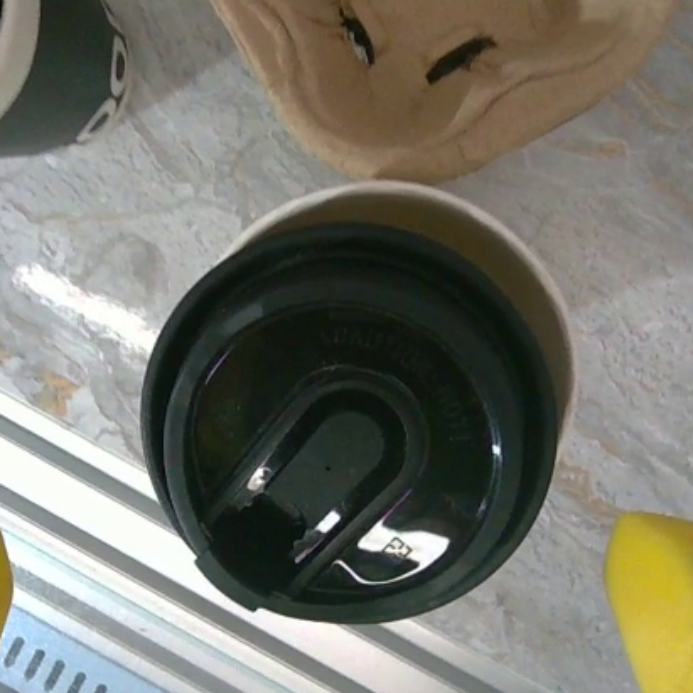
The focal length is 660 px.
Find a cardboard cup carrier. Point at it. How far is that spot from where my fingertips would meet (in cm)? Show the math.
Where the fingertips would meet: pixel (308, 550), depth ≈ 9.3 cm
Cardboard cup carrier: pixel (451, 14), depth ≈ 19.6 cm
Forward = object depth - fingertip depth = 19.6 - 9.3 = 10.3 cm
Right of the fingertips ≈ 4.4 cm
Down from the fingertips ≈ -12.1 cm
Straight-line distance = sqrt(forward^2 + right^2 + down^2) = sqrt(10.3^2 + 4.4^2 + (-12.1)^2) = 16.5 cm
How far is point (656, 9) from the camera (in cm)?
15.2
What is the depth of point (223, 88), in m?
0.249
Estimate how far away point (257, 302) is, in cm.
12.8
